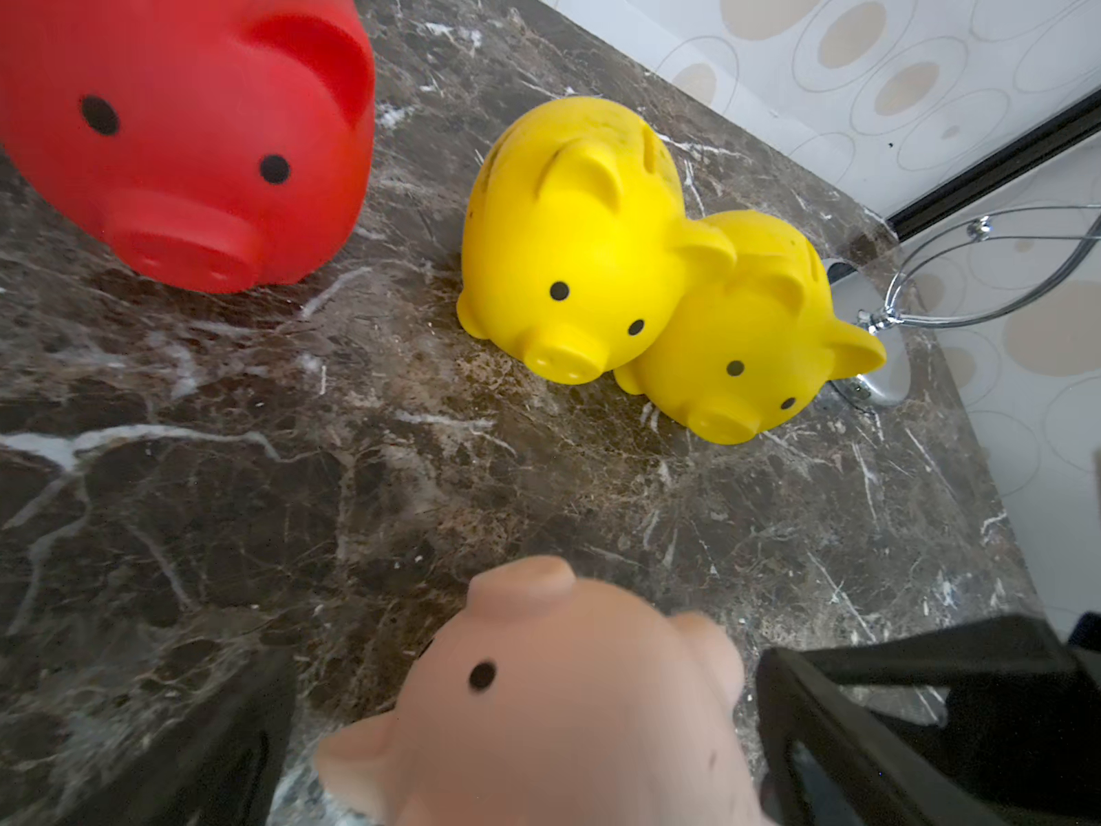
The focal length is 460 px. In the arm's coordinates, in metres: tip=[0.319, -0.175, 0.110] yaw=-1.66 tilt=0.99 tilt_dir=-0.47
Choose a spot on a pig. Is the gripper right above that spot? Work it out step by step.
Pig: at (585, 248)
Going straight down, the gripper lands at: (391, 656)
Gap right in the image ≈ 0.032 m
Gap up in the image ≈ 0.126 m
Image right, in the arm's axes = (cos(yaw), sin(yaw)) = (cos(-1.66), sin(-1.66)) = (-0.089, -0.996)
Image up, in the arm's axes = (-sin(yaw), cos(yaw)) = (0.996, -0.089)
Move = gap right × image right + gap up × image up = 0.032 × (-0.089, -0.996) + 0.126 × (0.996, -0.089) = (0.123, -0.043) m
Target = tip + move = (0.319, -0.175) + (0.123, -0.043) = (0.442, -0.218) m
Distance to move = √(0.123² + (-0.043)²) = 0.130 m
Lined up (within 0.02 m)? 0.130 ≥ 0.02, so no
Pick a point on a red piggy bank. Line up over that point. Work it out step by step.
Red piggy bank: at (181, 118)
Going straight down, the gripper lands at: (391, 656)
Gap right in the image ≈ -0.087 m
Gap up in the image ≈ 0.114 m
Image right, in the arm's axes = (cos(yaw), sin(yaw)) = (cos(-1.66), sin(-1.66)) = (-0.089, -0.996)
Image up, in the arm's axes = (-sin(yaw), cos(yaw)) = (0.996, -0.089)
Move = gap right × image right + gap up × image up = -0.087 × (-0.089, -0.996) + 0.114 × (0.996, -0.089) = (0.121, 0.077) m
Target = tip + move = (0.319, -0.175) + (0.121, 0.077) = (0.440, -0.098) m
Distance to move = √(0.121² + 0.077²) = 0.143 m
Lined up already (within 0.02 m)? 0.143 ≥ 0.02, so no
